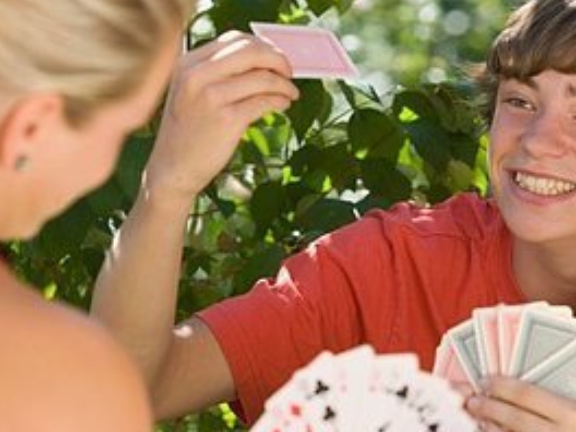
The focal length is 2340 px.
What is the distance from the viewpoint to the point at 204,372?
11.2ft

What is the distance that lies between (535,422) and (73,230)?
3.75 feet

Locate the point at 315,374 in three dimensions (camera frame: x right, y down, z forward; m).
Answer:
(0.03, 0.17, 2.48)

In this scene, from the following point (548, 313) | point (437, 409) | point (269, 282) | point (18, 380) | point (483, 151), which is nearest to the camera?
point (18, 380)

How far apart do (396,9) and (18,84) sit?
243 inches

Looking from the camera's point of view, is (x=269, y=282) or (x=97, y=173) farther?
(x=269, y=282)

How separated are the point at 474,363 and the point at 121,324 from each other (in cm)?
58

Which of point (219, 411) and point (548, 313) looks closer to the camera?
point (548, 313)

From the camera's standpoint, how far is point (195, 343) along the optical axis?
341cm

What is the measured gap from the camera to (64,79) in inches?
81.4

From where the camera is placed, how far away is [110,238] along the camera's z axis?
3.86m

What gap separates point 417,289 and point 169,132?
536 mm

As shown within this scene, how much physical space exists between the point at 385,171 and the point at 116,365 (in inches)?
78.6

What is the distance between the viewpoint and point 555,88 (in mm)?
3463

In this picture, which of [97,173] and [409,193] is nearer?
[97,173]

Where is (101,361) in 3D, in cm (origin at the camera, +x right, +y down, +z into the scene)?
(-16, 13, 205)

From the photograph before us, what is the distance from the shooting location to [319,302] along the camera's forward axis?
3.49 meters

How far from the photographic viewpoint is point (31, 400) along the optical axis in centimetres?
202

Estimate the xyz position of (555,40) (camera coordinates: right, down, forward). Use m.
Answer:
(0.40, -0.26, 3.46)

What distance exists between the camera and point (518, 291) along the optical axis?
353cm

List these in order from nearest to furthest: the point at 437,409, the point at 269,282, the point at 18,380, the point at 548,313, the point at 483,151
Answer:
the point at 18,380
the point at 437,409
the point at 548,313
the point at 269,282
the point at 483,151

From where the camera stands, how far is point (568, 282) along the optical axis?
3.55 meters

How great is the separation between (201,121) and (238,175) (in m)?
1.01
